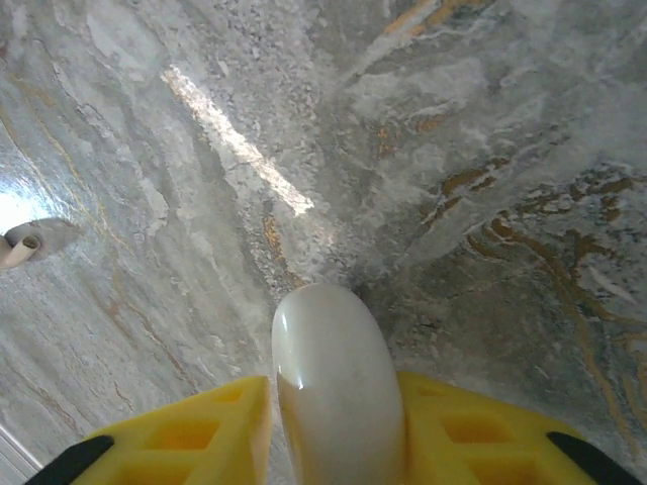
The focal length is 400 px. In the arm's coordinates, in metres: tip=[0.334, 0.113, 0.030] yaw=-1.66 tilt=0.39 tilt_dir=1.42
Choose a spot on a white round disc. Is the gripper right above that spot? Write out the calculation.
White round disc: pixel (339, 374)
Spot straight below the gripper: (329, 392)
Gap right in the image ≈ 0.009 m
Gap up in the image ≈ 0.021 m
Image right, in the arm's axes = (cos(yaw), sin(yaw)) = (cos(-1.66), sin(-1.66)) = (-0.089, -0.996)
Image up, in the arm's axes = (-sin(yaw), cos(yaw)) = (0.996, -0.089)
Move = gap right × image right + gap up × image up = 0.009 × (-0.089, -0.996) + 0.021 × (0.996, -0.089) = (0.020, -0.011) m
Goal = tip + move = (0.334, 0.113) + (0.020, -0.011) = (0.354, 0.102) m
Length of the move = √(0.020² + (-0.011)²) = 0.023 m
Lined up (within 0.02 m)? 0.023 ≥ 0.02, so no
